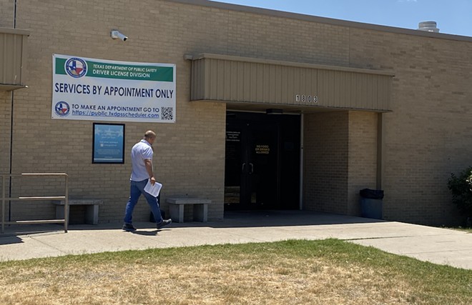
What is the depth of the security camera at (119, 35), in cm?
1387.5
